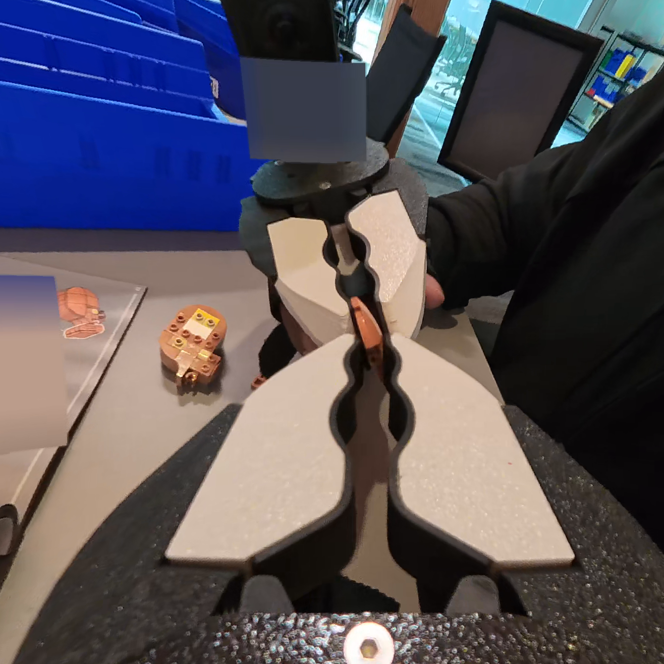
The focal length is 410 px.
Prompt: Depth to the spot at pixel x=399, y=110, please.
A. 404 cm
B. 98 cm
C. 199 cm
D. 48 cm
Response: B. 98 cm

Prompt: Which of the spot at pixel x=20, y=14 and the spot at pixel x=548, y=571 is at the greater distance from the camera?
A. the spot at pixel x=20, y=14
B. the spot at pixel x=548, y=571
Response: A. the spot at pixel x=20, y=14

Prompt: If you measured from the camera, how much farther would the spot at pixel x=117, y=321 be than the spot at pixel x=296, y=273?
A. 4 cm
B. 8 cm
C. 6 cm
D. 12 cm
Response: D. 12 cm

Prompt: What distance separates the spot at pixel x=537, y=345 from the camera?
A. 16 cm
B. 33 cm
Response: B. 33 cm

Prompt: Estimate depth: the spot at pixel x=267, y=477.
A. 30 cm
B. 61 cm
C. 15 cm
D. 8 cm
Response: D. 8 cm

